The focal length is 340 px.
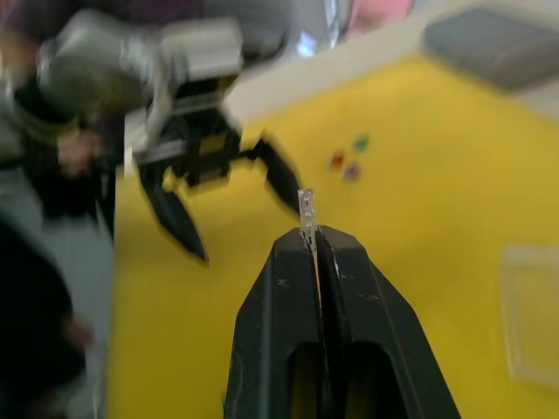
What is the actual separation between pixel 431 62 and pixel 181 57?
0.529m

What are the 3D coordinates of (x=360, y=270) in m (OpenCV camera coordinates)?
(0.016, 0.012, 0.071)

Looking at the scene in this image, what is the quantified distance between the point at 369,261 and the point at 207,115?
0.196 metres

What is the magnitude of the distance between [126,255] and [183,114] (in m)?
0.293

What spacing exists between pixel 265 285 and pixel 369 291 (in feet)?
0.066

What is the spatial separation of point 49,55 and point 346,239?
0.985 ft

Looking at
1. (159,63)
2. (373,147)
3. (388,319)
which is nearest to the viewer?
(388,319)

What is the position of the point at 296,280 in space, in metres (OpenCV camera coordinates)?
(0.003, 0.014, 0.067)

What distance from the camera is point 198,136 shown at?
23.8cm

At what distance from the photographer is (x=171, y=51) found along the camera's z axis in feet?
0.657

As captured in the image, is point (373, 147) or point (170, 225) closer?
point (170, 225)

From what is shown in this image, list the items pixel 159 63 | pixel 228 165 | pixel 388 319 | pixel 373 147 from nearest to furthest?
pixel 388 319, pixel 159 63, pixel 228 165, pixel 373 147

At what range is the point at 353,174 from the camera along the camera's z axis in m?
0.419

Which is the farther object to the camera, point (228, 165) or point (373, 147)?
point (373, 147)

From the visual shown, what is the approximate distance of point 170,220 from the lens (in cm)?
23.0

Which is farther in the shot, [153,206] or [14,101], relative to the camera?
[14,101]

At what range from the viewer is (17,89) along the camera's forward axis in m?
0.298

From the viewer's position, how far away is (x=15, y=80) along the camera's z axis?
11.78 inches

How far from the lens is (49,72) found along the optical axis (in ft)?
0.887

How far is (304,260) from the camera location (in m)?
0.073

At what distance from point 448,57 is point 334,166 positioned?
30.8cm

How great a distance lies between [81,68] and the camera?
0.263 metres

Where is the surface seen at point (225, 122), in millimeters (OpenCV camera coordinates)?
(-39, -62, 247)
